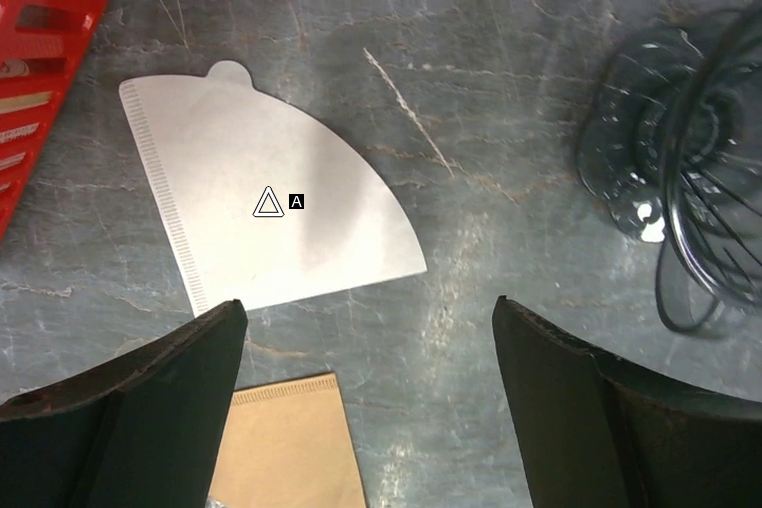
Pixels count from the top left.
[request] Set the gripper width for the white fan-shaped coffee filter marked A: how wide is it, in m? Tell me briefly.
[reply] The white fan-shaped coffee filter marked A: about 0.096 meters.
